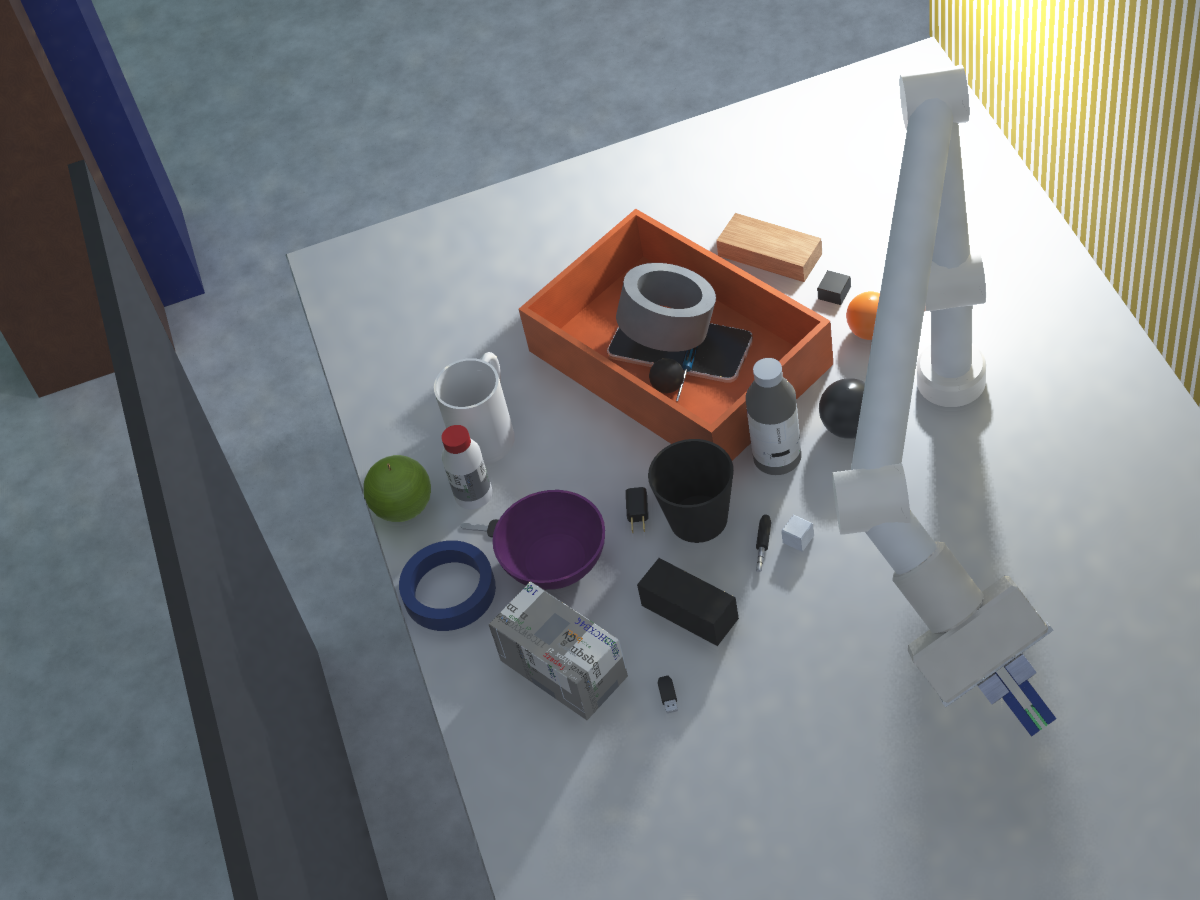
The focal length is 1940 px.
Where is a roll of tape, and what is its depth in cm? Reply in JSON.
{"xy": [668, 293], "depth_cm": 226.1}
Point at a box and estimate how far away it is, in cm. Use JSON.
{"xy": [688, 601], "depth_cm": 200.1}
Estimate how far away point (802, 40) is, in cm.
385.4
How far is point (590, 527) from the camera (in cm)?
210.2
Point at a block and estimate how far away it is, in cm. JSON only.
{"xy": [834, 287], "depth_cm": 226.9}
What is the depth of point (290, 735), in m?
2.31
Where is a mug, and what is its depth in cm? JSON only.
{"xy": [476, 404], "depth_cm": 212.6}
